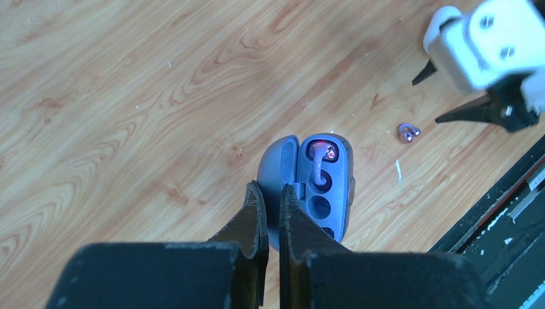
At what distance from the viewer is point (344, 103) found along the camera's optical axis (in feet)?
1.195

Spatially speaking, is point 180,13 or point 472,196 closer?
point 180,13

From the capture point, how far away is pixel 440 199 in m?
0.380

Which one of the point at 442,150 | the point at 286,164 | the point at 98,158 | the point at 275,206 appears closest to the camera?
the point at 275,206

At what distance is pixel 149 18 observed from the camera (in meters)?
0.336

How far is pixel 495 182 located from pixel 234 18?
0.421m

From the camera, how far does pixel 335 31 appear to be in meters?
0.362

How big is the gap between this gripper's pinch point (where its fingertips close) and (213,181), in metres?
0.212

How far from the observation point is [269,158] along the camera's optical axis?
5.43 inches

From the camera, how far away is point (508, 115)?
19.7cm

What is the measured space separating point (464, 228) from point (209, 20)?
17.41 inches

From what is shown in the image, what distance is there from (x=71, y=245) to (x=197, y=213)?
5.99 inches

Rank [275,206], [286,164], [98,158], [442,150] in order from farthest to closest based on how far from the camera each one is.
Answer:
[442,150] > [98,158] > [286,164] > [275,206]

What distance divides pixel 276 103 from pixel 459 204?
289 millimetres

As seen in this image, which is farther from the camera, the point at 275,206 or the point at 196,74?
the point at 196,74

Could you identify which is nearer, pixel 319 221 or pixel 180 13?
pixel 319 221

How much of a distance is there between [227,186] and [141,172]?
105 millimetres

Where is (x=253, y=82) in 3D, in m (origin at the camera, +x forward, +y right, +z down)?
(0.351, -0.030, -0.094)

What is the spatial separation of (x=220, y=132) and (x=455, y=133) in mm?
319

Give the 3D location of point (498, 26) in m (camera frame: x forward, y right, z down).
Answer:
(0.147, 0.118, -0.070)

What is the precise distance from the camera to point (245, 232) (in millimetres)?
84

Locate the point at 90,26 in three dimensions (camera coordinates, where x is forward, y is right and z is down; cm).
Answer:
(32.8, -22.4, -15.6)

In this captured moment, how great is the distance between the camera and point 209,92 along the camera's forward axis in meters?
0.345

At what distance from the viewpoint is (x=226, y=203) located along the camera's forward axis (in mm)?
348

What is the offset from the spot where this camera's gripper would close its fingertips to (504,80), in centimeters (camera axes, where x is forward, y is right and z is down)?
(0.4, 12.9, -6.0)

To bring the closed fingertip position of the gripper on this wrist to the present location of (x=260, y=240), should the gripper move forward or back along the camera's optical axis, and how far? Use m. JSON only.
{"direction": "back", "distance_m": 0.070}

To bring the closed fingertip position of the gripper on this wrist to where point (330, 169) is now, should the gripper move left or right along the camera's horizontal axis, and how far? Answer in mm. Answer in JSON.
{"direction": "right", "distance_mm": 28}
